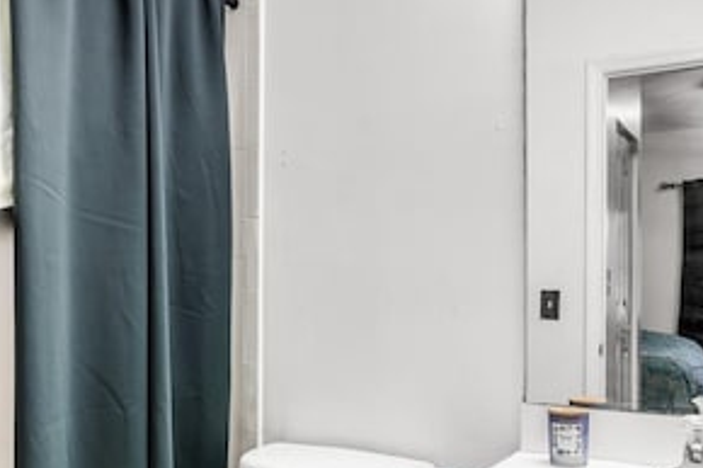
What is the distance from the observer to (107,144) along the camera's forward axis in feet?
5.15

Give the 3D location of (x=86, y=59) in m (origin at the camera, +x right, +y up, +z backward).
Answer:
(-0.56, 0.36, -1.56)

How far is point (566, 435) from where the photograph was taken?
1417mm

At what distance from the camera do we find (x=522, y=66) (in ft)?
5.33

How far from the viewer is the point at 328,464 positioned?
5.24 ft

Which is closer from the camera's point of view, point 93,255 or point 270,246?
point 93,255

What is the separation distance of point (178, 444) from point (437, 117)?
100cm

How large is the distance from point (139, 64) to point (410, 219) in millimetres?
697

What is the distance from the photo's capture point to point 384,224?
1755 millimetres

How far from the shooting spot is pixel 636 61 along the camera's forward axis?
151 cm

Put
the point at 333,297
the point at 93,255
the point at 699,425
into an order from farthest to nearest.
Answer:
the point at 333,297 > the point at 93,255 > the point at 699,425

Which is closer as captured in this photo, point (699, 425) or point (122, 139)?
point (699, 425)

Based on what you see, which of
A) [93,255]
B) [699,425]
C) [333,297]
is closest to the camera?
[699,425]

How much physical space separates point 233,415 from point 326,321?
379mm

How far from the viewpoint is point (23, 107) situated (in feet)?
4.58

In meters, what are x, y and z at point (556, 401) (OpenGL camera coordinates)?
(0.43, -0.35, -1.52)

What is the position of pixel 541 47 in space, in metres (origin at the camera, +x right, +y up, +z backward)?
(0.40, 0.39, -1.59)

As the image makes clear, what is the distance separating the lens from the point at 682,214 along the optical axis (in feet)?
4.73

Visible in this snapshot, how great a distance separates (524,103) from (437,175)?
0.25m

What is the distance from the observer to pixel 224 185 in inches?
73.9

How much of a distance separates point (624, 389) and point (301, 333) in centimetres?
78

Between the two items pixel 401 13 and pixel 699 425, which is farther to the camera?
pixel 401 13

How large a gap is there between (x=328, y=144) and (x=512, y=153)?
0.47 m
